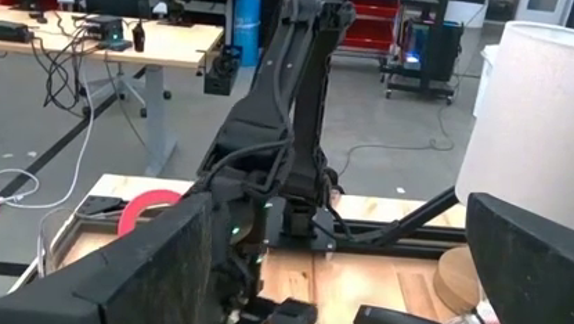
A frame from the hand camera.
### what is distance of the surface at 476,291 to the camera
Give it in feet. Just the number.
2

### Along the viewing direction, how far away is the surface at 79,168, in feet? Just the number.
8

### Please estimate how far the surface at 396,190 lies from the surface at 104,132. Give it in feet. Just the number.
6

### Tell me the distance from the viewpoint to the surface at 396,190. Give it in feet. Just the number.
9

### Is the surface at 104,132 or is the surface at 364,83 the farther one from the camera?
surface at 364,83

